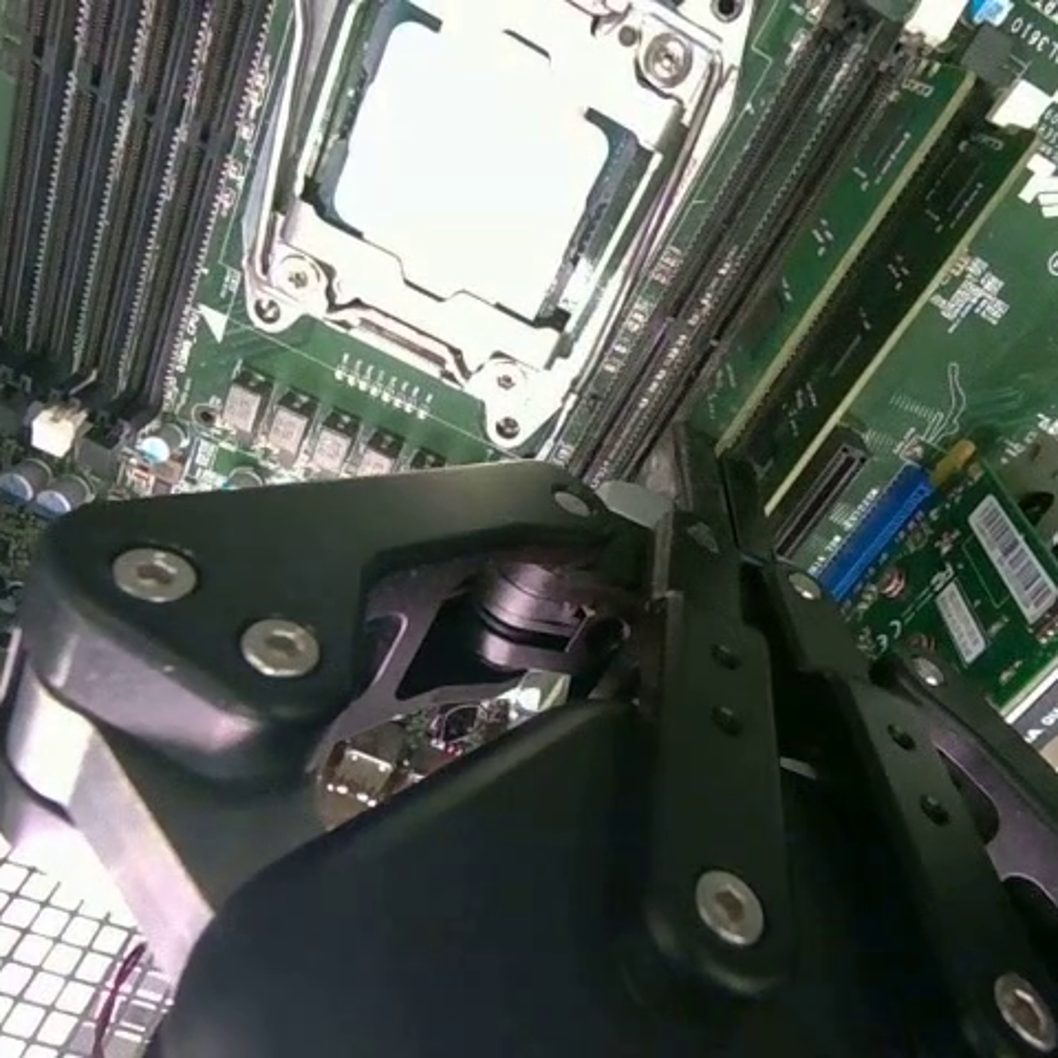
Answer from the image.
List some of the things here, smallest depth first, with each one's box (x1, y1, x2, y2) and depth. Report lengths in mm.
1. black memory slot: [37, 0, 139, 368]; 161 mm
2. black memory slot: [121, 0, 271, 412]; 161 mm
3. black memory slot: [88, 4, 201, 401]; 167 mm
4. cylindrical capacitor: [137, 423, 187, 465]; 193 mm
5. blue expansion slot: [818, 465, 935, 602]; 194 mm
6. cylindrical capacitor: [33, 476, 93, 518]; 203 mm
7. cylindrical capacitor: [223, 467, 264, 489]; 204 mm

